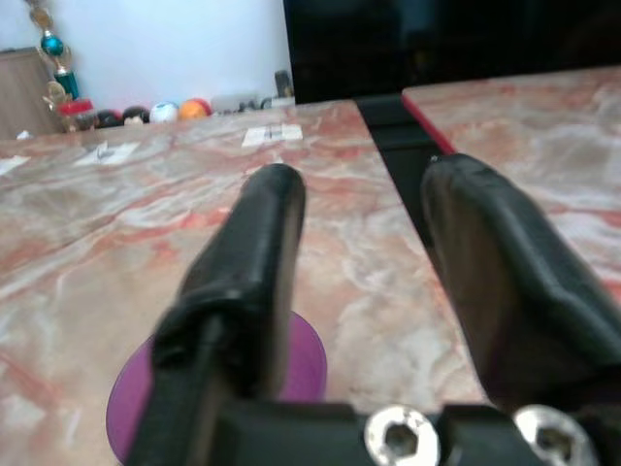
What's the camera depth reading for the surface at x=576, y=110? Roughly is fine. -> 0.58 m.
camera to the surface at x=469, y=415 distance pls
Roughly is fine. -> 0.05 m.
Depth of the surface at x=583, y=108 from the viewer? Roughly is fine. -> 0.58 m.
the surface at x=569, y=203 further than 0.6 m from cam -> No.
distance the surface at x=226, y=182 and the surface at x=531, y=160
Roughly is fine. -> 0.38 m.
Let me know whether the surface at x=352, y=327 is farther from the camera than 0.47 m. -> No.
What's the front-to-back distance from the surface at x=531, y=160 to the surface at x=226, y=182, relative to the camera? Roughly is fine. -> 0.09 m.
